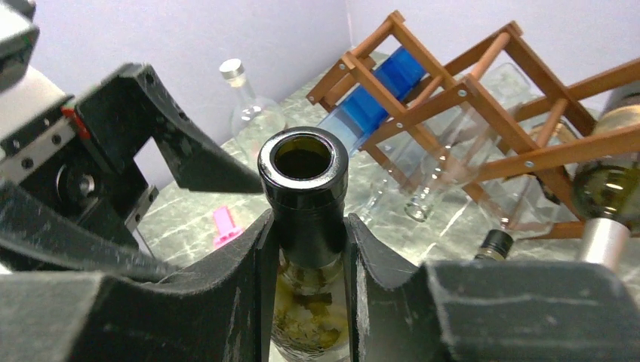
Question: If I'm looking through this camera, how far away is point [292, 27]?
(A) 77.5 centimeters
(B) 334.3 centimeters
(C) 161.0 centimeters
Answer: A

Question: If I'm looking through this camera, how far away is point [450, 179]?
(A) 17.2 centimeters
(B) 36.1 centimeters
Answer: B

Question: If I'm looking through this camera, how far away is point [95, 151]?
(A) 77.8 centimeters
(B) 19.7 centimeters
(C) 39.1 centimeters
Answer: B

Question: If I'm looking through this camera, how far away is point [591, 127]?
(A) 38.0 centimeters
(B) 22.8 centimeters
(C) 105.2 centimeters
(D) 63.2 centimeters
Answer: A

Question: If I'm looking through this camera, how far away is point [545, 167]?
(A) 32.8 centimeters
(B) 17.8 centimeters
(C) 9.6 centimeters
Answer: A

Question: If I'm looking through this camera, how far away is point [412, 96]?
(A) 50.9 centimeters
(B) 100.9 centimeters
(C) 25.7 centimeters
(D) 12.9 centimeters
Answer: A

